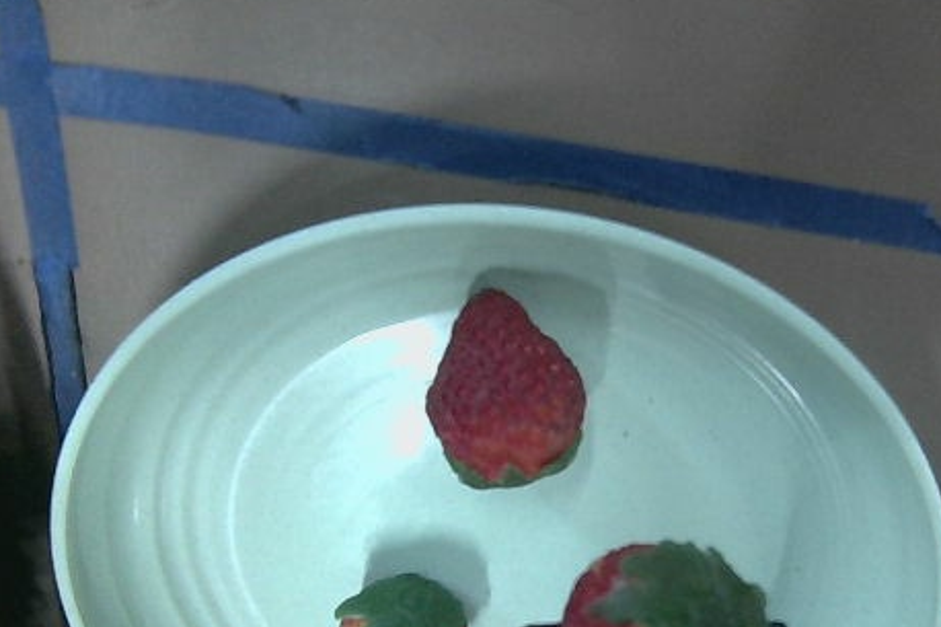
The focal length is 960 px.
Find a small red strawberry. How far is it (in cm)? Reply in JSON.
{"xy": [506, 395], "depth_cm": 17.9}
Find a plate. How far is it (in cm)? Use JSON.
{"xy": [251, 467], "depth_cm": 21.5}
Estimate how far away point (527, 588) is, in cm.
23.5
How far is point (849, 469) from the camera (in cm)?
20.1
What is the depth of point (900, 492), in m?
0.198
